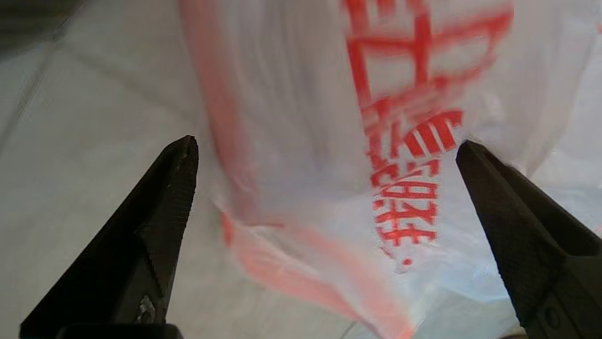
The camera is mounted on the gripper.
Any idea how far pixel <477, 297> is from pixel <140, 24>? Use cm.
32.8
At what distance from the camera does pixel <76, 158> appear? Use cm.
16.3
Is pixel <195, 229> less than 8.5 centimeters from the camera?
no
